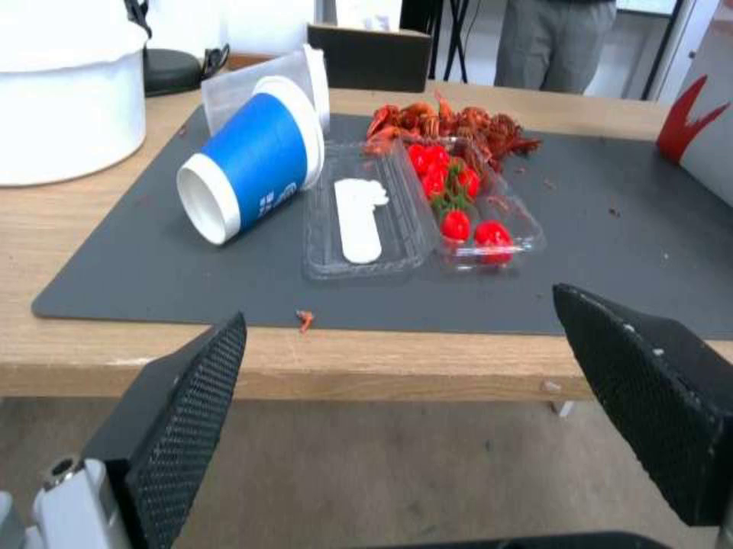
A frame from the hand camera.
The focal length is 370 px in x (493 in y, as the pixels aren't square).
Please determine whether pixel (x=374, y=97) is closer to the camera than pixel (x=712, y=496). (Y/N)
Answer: N
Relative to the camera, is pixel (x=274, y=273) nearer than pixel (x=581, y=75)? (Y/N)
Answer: Y
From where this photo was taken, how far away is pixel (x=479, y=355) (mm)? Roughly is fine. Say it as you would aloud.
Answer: Two hundred sixty-four millimetres
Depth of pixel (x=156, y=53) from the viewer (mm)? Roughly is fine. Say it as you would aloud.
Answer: Six hundred fifty-five millimetres
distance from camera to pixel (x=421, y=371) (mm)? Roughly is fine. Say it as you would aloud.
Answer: Two hundred fifty-one millimetres
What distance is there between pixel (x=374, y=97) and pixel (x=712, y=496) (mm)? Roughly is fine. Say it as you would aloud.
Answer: Six hundred seventy-six millimetres
